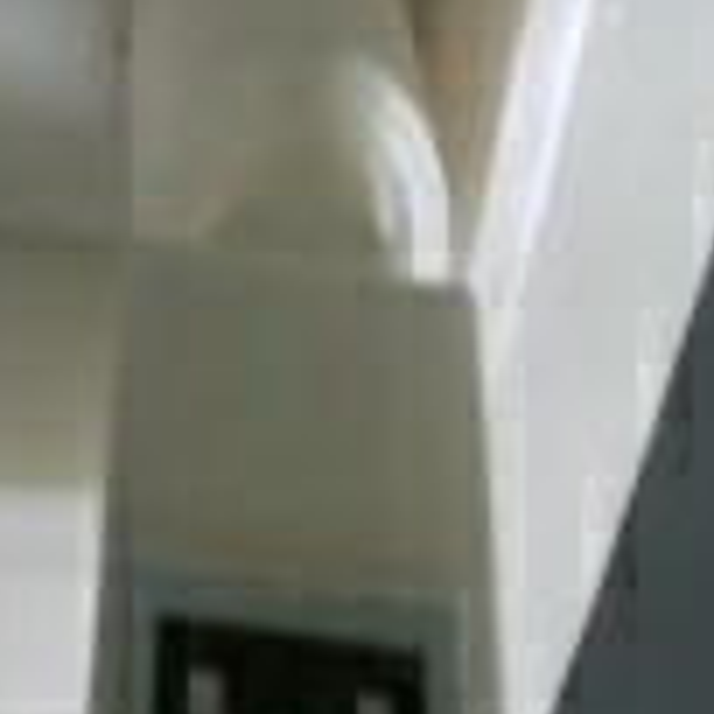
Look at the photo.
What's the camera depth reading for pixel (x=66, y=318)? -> 12.9 centimetres.
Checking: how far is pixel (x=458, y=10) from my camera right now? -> 12.2 centimetres.
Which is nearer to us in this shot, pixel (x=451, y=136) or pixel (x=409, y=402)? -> Pixel (x=409, y=402).
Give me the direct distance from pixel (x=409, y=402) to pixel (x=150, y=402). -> 2.1 centimetres.
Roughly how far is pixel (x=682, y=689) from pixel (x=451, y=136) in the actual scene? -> 10.8 centimetres.
